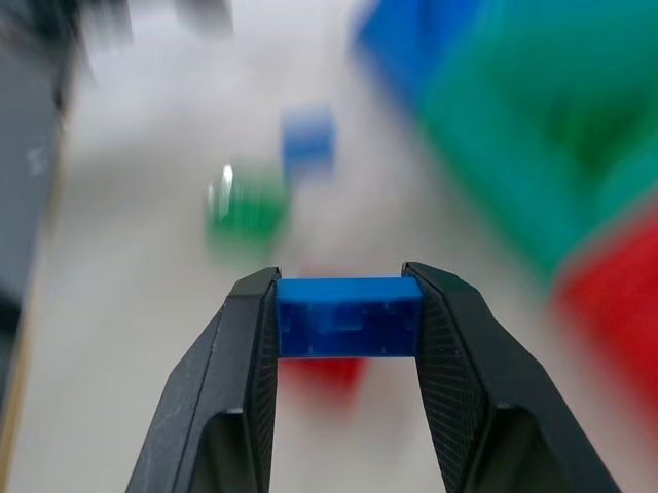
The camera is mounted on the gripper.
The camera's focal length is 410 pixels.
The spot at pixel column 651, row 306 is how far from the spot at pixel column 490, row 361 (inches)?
3.4
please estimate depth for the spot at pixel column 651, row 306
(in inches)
4.5
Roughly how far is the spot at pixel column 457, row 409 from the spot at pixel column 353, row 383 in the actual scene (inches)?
2.9
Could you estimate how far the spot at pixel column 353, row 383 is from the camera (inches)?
5.4
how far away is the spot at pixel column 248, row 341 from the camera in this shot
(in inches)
2.6
